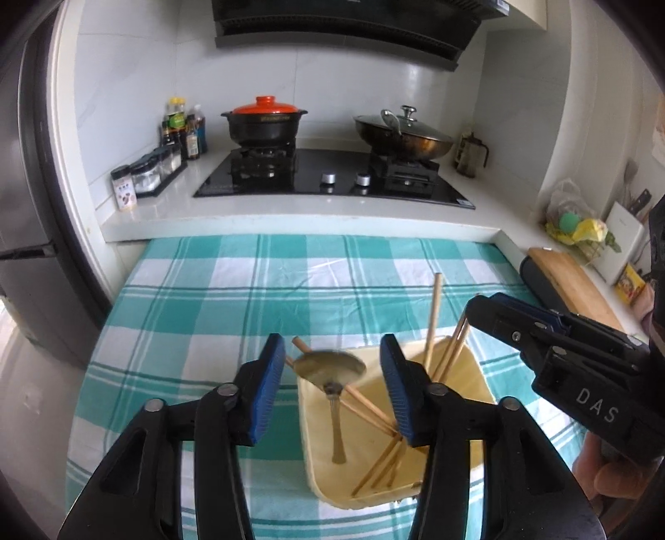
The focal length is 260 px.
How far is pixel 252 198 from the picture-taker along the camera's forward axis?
0.545 metres

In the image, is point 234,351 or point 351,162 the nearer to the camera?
point 234,351

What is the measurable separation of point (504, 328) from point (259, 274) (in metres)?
0.401

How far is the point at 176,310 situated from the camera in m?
0.363

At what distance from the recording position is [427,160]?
0.680m

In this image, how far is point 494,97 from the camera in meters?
0.700

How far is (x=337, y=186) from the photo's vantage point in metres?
0.620

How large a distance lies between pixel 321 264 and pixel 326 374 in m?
0.305

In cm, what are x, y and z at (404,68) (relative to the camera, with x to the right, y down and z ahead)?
(29.2, -81.9, 74.0)

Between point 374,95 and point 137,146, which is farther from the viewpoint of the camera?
point 374,95

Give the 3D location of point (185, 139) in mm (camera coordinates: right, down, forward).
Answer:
(-521, -490, 725)

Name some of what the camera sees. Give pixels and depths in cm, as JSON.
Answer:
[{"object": "metal spoon", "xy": [331, 366], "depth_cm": 18.8}, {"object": "yellow tray", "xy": [466, 374], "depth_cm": 20.3}, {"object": "checked tabletop", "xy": [208, 299], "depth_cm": 38.9}]

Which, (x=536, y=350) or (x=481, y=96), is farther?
(x=481, y=96)

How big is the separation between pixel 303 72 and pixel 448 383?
1032 millimetres

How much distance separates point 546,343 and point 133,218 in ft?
2.284

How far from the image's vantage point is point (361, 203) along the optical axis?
1.866 ft

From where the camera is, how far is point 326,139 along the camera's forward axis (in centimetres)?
92.9

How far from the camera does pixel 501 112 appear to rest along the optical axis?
27.25 inches
